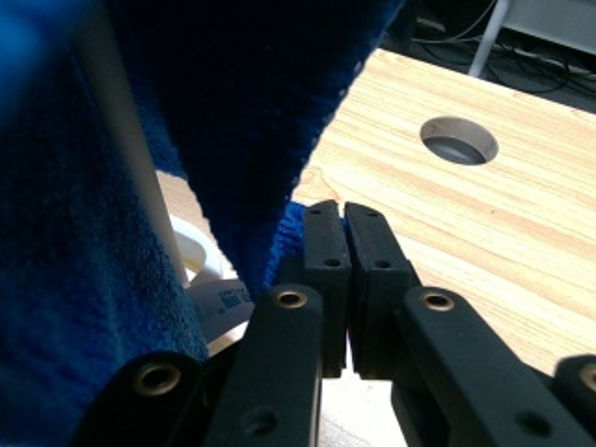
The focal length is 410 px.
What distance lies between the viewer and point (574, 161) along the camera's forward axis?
254 millimetres

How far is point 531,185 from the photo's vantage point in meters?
0.237

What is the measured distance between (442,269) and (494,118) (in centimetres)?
14.4

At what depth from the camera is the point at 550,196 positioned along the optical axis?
0.231 meters

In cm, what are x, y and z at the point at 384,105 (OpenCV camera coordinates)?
(6.1, -8.3, 28.4)

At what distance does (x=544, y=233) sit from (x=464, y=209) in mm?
43

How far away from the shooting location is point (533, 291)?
7.45 inches

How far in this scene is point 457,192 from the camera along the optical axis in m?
0.230

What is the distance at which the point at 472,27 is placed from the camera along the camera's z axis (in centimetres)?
158.1

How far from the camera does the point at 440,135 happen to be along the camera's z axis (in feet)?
0.883

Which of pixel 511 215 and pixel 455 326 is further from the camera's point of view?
pixel 511 215

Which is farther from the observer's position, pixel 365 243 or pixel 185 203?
pixel 185 203

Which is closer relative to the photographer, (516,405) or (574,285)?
(516,405)

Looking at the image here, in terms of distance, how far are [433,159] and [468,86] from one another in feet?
0.318

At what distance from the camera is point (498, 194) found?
0.231m

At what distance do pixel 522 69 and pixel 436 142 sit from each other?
1653mm

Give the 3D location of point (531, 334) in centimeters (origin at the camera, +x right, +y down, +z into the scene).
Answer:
(10.3, 4.9, 17.5)
